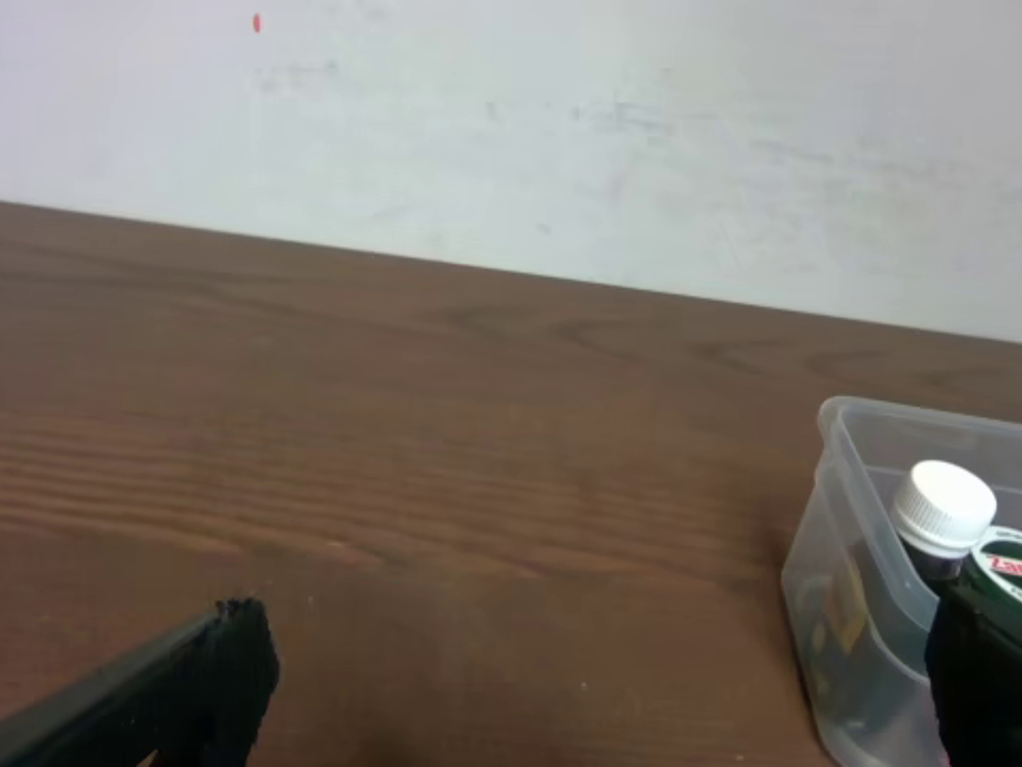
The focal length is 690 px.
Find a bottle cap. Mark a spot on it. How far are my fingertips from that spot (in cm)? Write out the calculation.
Where the fingertips would meet: at (576, 630), depth ~ 9.5 cm
Bottle cap: at (946, 499), depth ~ 23.1 cm
Forward = object depth - fingertip depth = 23.1 - 9.5 = 13.6 cm
Right of the fingertips ~ 12.3 cm
Down from the fingertips ~ 0.5 cm
Distance = sqrt(forward**2 + right**2 + down**2) = sqrt(13.6**2 + 12.3**2 + 0.5**2) = 18.3 cm
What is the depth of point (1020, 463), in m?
0.318
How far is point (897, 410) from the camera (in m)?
0.306
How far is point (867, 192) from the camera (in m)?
0.592
